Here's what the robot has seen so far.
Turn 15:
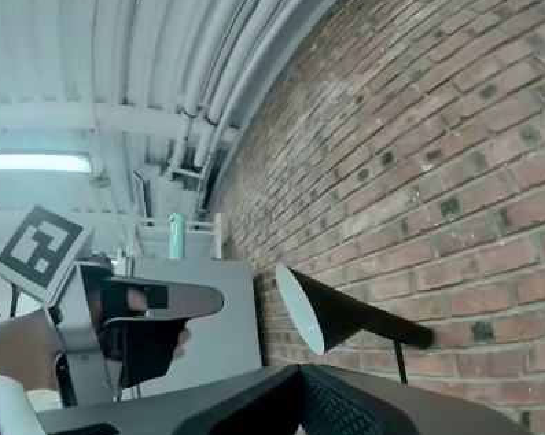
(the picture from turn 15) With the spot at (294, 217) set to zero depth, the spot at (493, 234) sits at -55.0 cm.
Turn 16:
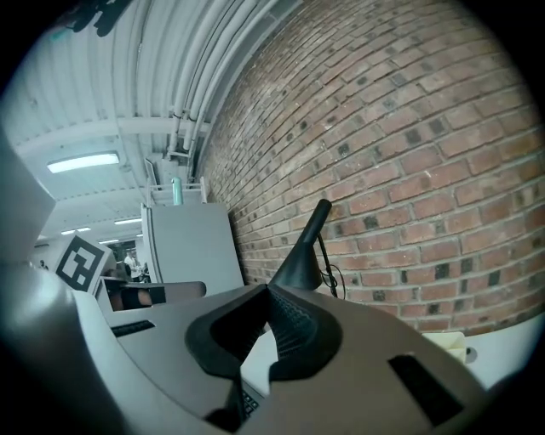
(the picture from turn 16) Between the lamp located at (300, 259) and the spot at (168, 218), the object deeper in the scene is the spot at (168, 218).
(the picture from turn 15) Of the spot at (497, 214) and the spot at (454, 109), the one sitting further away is the spot at (454, 109).
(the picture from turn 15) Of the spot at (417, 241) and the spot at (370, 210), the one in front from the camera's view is the spot at (417, 241).
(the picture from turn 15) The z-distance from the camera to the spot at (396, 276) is 37.9 cm.
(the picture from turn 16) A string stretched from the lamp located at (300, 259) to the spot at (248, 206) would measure 55.6 cm.
